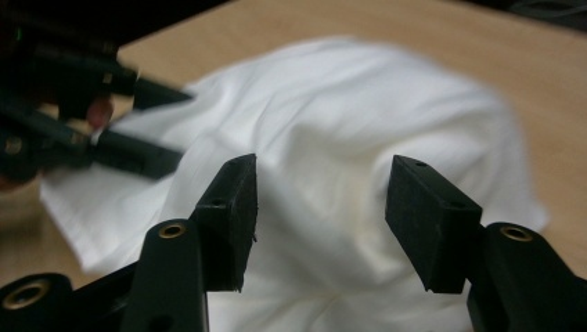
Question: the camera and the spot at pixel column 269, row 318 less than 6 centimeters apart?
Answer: no

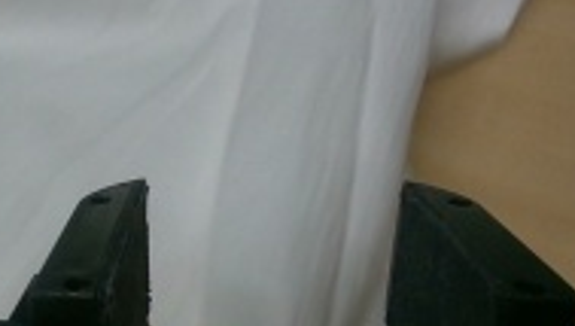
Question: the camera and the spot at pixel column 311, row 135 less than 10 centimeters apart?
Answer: no

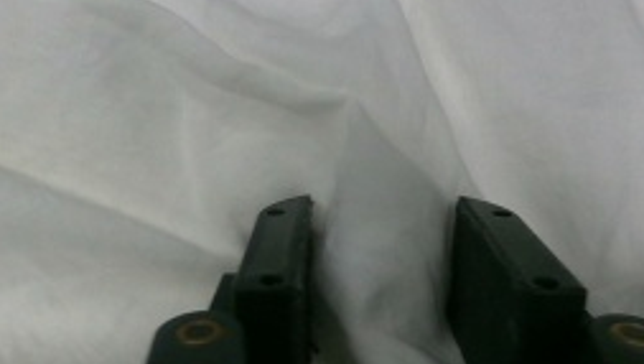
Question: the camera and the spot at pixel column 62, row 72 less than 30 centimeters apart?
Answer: yes

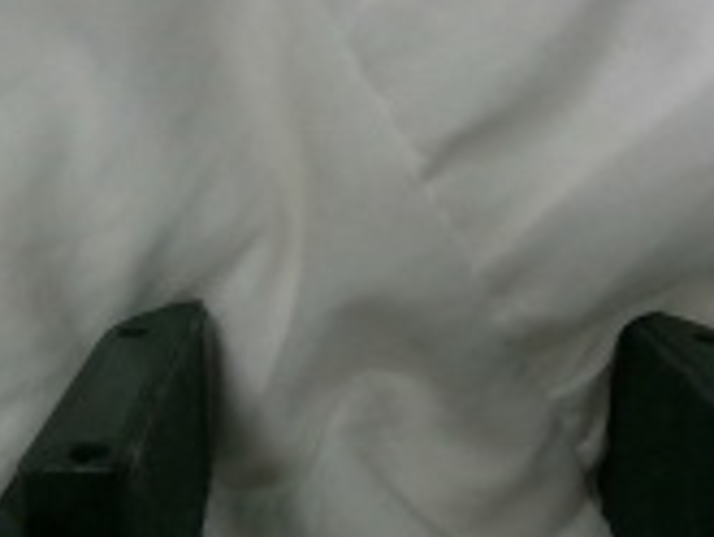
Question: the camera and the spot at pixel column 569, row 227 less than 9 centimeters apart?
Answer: no

